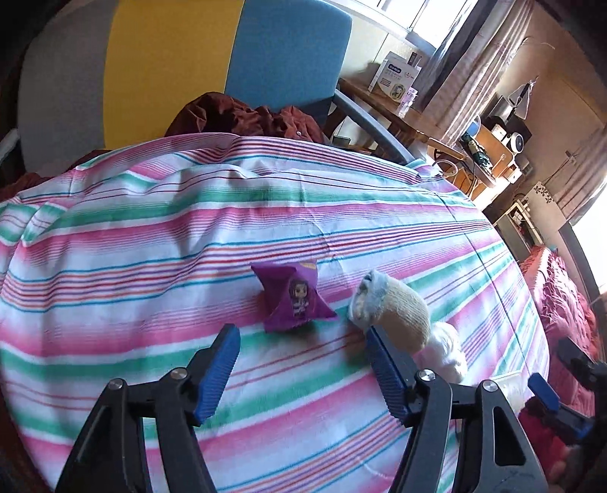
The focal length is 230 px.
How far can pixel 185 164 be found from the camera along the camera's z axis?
21.5 cm

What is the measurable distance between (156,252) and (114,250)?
4.3 centimetres

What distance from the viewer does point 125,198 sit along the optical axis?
6.43 inches

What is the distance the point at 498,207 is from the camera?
157.8cm

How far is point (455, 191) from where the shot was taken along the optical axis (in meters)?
0.505

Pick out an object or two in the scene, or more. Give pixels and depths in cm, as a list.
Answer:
- purple packet (293, 300): 16.0 cm

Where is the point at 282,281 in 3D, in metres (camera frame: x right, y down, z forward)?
(-0.013, 0.012, 0.166)

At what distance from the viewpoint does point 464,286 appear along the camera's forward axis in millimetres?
289

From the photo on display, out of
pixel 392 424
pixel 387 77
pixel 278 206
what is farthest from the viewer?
pixel 387 77

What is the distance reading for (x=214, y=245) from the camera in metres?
0.183

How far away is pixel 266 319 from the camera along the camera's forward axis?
0.525 ft

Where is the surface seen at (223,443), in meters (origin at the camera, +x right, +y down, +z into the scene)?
(-0.052, 0.118, 0.115)

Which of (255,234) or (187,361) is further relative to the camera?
(255,234)

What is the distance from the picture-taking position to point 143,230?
172mm

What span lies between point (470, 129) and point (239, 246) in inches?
78.85

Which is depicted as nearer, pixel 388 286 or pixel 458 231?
pixel 388 286

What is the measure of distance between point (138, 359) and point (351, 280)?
0.197 m

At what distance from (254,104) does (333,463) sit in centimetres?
80.6
